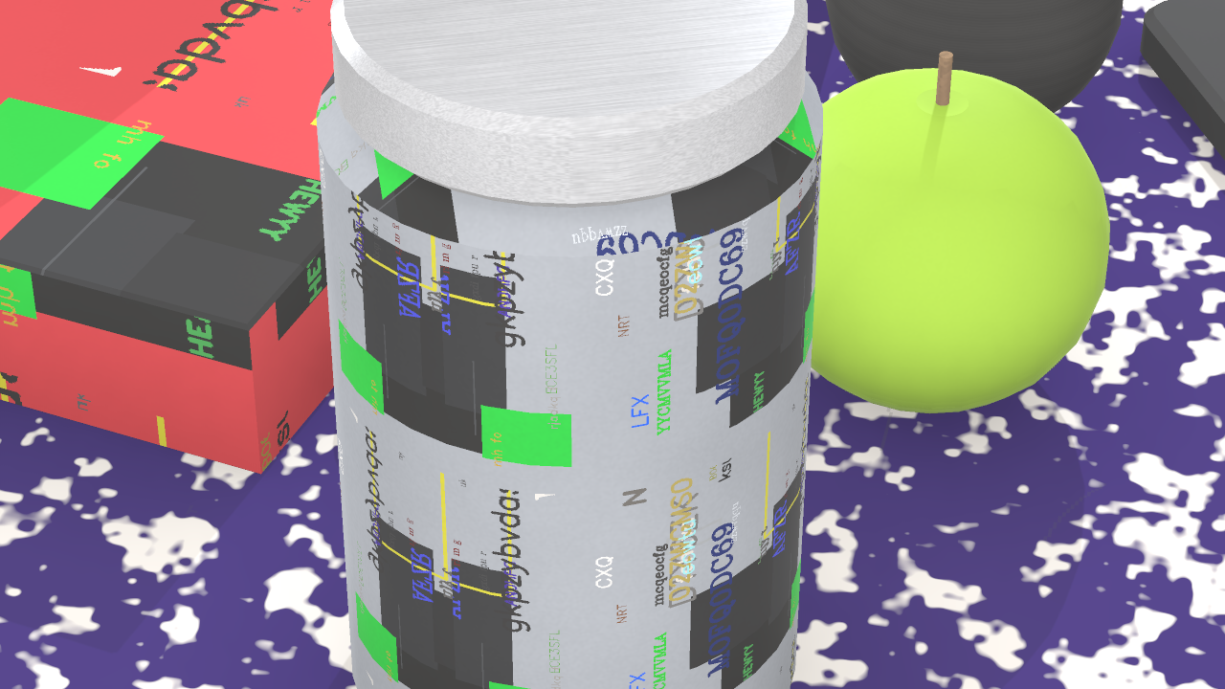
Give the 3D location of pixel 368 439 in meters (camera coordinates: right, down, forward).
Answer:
(-0.037, 0.015, 0.472)

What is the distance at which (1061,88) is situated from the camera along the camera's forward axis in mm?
642

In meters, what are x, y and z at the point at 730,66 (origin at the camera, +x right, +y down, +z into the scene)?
(0.017, -0.039, 0.435)

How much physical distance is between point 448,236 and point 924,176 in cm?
14.2

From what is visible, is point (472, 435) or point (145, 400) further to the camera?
point (145, 400)

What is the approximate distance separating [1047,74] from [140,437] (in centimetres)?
20.1

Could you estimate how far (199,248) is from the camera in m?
0.572

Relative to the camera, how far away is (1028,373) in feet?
1.862

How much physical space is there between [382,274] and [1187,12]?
0.296 m

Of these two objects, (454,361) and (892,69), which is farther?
(892,69)

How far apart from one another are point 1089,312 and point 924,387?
0.035 meters

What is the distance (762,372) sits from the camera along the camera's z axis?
0.461 m

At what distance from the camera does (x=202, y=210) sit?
58.3 cm

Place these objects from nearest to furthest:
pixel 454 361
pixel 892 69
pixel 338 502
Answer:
pixel 454 361 → pixel 338 502 → pixel 892 69

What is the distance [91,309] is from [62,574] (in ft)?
0.165

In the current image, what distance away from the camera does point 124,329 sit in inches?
22.28

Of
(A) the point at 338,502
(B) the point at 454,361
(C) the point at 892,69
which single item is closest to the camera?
(B) the point at 454,361

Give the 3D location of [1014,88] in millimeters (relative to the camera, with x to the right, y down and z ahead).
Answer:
(76, -48, 577)

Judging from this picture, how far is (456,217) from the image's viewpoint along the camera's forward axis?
0.435 m

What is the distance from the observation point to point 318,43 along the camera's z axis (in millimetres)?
632

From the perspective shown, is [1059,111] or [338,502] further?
[1059,111]

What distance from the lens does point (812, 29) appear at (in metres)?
0.704

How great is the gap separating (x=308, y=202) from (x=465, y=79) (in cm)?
15.8
